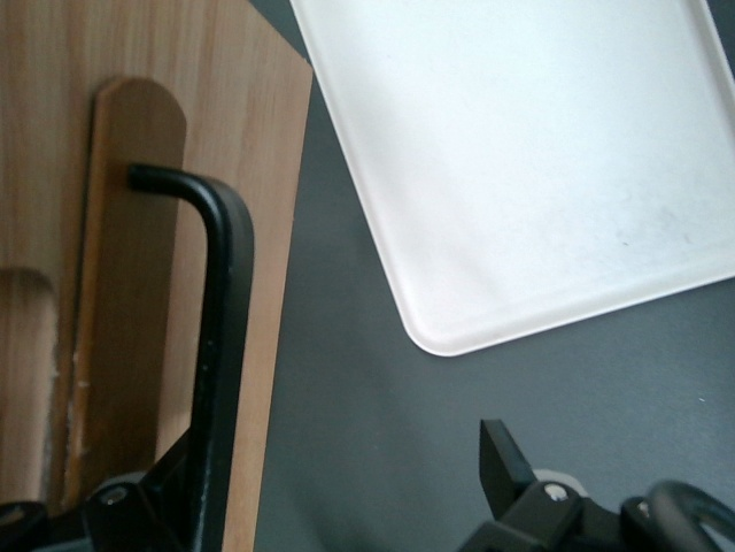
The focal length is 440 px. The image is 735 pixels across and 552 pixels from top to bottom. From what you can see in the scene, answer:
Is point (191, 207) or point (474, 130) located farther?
point (474, 130)

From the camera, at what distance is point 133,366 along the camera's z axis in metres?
0.127

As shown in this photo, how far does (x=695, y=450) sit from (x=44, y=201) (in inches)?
16.53

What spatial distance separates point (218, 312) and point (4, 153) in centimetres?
5.3

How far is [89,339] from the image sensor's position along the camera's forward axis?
110mm

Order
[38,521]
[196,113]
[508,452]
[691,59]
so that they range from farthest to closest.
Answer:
[691,59] → [196,113] → [508,452] → [38,521]

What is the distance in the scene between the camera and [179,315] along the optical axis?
0.147 meters

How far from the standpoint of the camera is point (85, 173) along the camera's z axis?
10.6 cm

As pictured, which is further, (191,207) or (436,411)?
(436,411)

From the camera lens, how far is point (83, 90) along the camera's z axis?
103mm

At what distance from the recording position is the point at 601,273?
33.5 centimetres

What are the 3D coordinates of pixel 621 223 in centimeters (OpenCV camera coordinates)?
(18.6, -4.0, 32.8)

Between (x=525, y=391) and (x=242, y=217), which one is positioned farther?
(x=525, y=391)

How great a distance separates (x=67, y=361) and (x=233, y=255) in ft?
0.164

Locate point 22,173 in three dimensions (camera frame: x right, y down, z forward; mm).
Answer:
(-75, -22, 94)

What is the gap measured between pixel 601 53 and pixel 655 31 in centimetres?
3.6

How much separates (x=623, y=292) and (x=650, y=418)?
99 millimetres

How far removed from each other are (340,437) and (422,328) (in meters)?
0.131

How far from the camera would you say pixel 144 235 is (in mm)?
123

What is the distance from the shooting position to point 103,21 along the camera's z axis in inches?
4.16

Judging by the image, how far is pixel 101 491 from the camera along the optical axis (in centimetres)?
9.7

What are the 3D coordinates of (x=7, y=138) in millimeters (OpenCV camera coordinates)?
(-75, -28, 90)

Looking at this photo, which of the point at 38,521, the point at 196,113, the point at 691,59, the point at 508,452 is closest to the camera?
the point at 38,521
